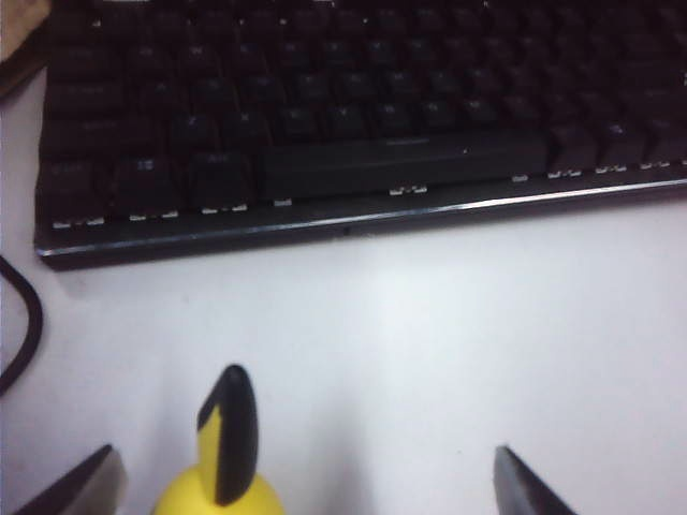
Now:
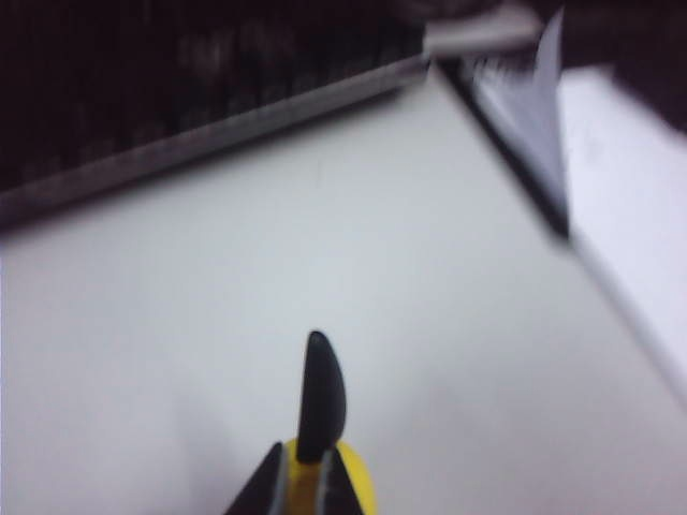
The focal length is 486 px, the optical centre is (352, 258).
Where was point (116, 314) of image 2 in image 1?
[619, 337]
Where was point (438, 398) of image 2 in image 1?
out of view
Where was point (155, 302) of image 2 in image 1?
[653, 335]
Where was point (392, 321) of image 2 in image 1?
out of view
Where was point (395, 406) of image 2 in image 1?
out of view
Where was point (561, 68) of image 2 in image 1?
out of view
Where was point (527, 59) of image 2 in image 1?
out of view
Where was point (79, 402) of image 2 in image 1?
[609, 424]
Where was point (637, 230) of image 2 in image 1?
out of view
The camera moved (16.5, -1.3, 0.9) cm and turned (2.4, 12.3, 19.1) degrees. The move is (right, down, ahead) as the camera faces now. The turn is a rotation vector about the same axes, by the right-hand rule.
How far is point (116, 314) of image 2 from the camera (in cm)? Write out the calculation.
Same point in image 1: (619, 337)
Lens distortion: small
Without the rotation = (619, 337) rotated by (-2.4, -12.3, -19.1) degrees = (511, 282)
Shift in x = 511 - 116 = 395 px
Pixels from centre = 511 - 352 = 159 px
Depth = (focal length * move right - pixels from centre * move ahead) / shift = (486 * 16.5 - 159 * 0.9) / 395 = (8019 - 143.1) / 395 = 7875.9 / 395 = 19.9 cm
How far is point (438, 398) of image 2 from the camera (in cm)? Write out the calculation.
Same point in image 1: out of view, so can't triangulate
Depth ≈ 19.3 cm
